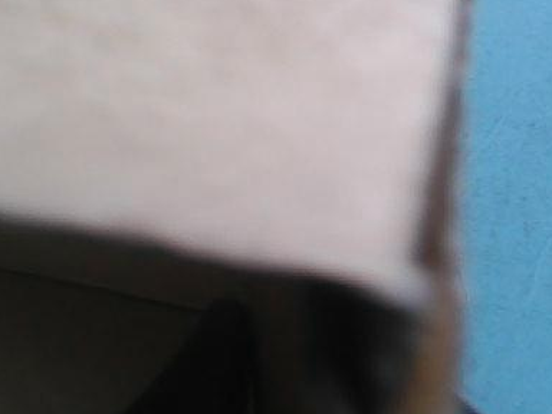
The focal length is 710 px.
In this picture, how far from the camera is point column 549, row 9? 0.323m
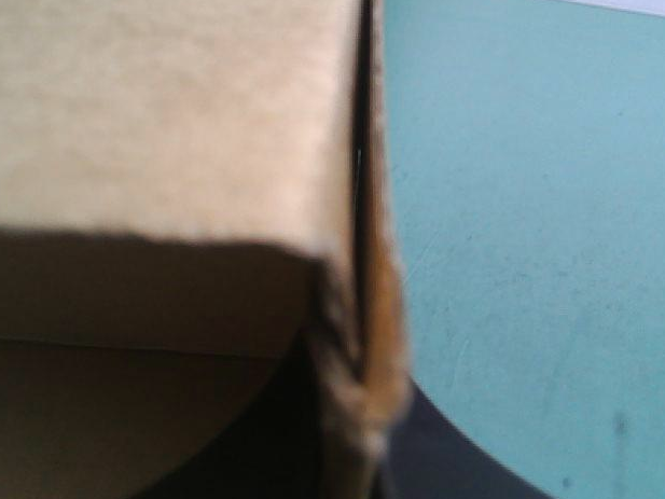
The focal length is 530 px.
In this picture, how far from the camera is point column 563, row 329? 0.270m
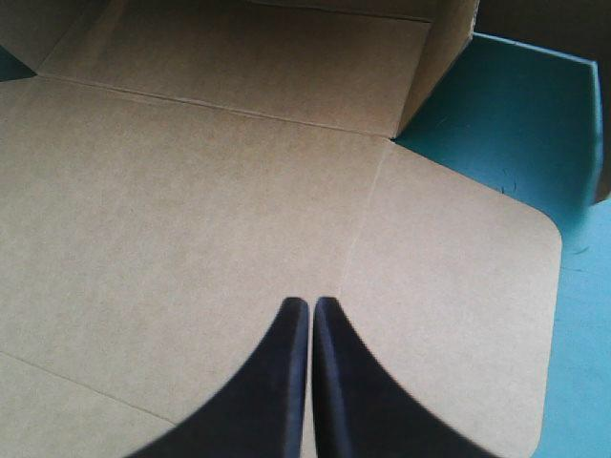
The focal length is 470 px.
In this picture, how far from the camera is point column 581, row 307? 0.222m
